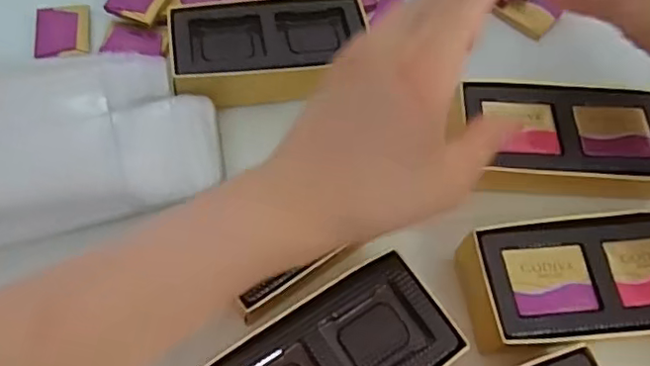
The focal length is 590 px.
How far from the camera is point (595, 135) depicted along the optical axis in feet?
1.076

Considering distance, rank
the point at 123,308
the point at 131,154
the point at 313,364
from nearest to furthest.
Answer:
the point at 123,308, the point at 313,364, the point at 131,154

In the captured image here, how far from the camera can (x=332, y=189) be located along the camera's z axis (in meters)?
0.235

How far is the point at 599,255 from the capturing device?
296mm

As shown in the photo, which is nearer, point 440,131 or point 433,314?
point 440,131

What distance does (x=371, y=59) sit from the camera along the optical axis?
23.3 cm

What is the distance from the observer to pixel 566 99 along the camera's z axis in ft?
1.102

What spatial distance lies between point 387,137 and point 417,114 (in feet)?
0.048

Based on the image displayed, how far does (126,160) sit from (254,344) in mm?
111

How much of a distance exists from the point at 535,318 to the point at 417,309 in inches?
2.15

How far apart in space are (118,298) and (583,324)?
8.13 inches

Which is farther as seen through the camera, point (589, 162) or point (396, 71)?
point (589, 162)

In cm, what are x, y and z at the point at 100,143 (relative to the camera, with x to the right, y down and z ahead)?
(-11.3, -2.0, 29.3)

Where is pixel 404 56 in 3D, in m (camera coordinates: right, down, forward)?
(0.030, -0.048, 0.227)

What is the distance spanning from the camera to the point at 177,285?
0.756 ft

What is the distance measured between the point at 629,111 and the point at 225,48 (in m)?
0.227

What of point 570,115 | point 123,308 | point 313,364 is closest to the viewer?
point 123,308

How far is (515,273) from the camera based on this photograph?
0.941 feet

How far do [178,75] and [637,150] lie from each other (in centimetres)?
24.9

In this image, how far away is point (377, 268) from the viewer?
28.4 centimetres

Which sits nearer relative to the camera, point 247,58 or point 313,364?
point 313,364

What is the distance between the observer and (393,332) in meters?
0.276

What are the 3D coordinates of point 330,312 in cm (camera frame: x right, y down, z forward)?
(0.2, 5.9, 27.6)
